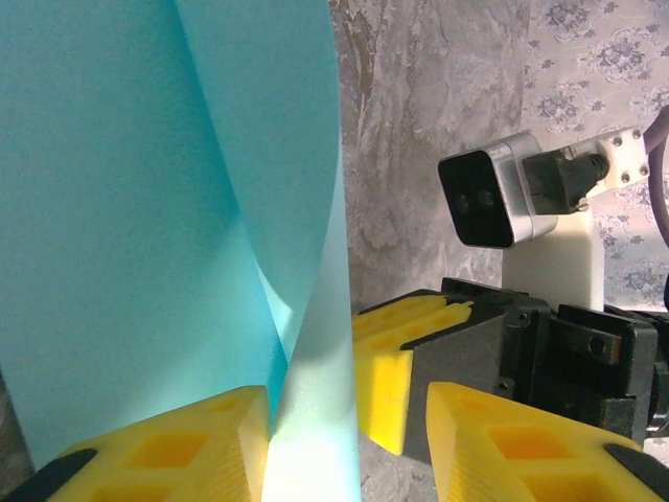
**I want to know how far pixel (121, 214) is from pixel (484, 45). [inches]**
about 12 in

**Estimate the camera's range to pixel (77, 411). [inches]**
about 3 in

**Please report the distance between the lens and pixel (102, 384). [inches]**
about 3 in

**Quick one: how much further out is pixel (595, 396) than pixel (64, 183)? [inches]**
about 2 in

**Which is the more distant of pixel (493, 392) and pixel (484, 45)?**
pixel (484, 45)

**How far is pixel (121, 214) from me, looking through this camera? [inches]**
about 3 in

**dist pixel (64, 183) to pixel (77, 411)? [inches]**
about 2 in

